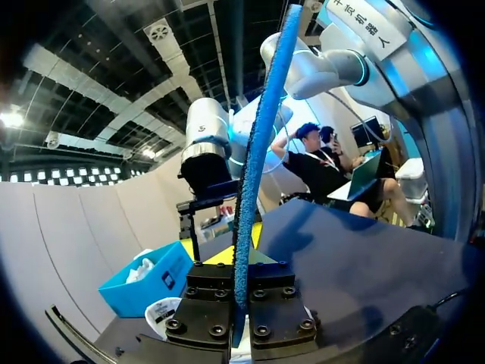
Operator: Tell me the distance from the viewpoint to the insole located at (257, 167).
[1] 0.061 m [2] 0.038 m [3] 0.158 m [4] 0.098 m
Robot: [1] 0.061 m
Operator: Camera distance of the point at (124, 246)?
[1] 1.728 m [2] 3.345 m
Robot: [1] 1.728 m
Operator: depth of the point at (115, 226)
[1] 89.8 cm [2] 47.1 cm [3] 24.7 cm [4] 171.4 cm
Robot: [4] 171.4 cm
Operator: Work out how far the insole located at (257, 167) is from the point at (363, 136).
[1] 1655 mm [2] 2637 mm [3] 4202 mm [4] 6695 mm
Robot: [2] 2637 mm
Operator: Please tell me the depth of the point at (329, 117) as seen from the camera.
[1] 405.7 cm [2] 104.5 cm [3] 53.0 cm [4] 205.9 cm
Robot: [4] 205.9 cm
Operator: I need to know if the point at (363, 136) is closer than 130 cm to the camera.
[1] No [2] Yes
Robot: [1] No
